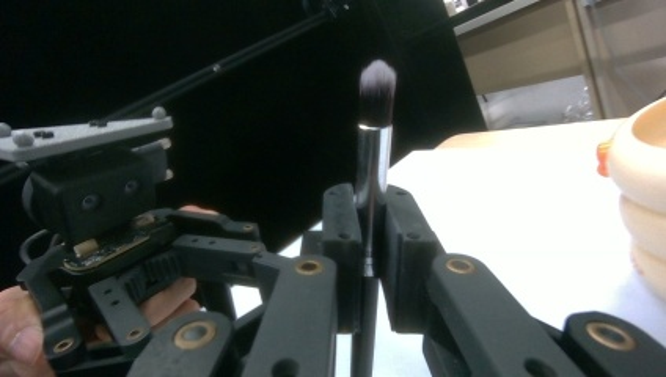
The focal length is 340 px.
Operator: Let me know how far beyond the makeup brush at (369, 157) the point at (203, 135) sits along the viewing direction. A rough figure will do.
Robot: 105 cm
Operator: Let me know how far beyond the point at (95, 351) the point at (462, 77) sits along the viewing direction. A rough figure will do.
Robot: 115 cm
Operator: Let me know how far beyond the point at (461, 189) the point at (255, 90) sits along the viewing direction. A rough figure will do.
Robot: 79 cm
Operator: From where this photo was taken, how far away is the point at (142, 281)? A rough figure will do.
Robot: 16 cm
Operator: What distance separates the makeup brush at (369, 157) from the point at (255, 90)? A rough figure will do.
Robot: 121 cm
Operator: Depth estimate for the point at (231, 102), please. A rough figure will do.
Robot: 117 cm
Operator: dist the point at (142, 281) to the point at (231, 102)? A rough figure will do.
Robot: 109 cm
